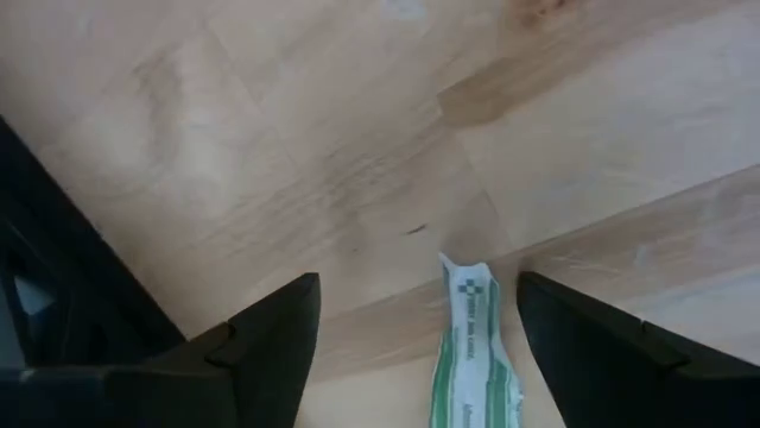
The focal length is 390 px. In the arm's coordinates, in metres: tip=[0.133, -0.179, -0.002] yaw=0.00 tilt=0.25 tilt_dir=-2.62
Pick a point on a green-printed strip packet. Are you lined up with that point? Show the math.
Green-printed strip packet: pixel (473, 345)
Where the gripper would land: (420, 277)
Offset right in the image ≈ 0.017 m
Offset up in the image ≈ -0.016 m
Image right, in the arm's axes = (cos(yaw), sin(yaw)) = (cos(0.00), sin(0.00)) = (1.000, 0.000)
Image up, in the arm's axes = (-sin(yaw), cos(yaw)) = (0.000, 1.000)
Move = offset right * image right + offset up * image up = 0.017 * (1.000, 0.000) + (-0.016) * (0.000, 1.000) = (0.017, -0.016) m
Goal = tip + move = (0.133, -0.179) + (0.017, -0.016) = (0.150, -0.195) m
Distance to move = sqrt(0.017^2 + (-0.016)^2) = 0.023 m
Lined up (within 0.02 m)? 0.023 >= 0.02, so no
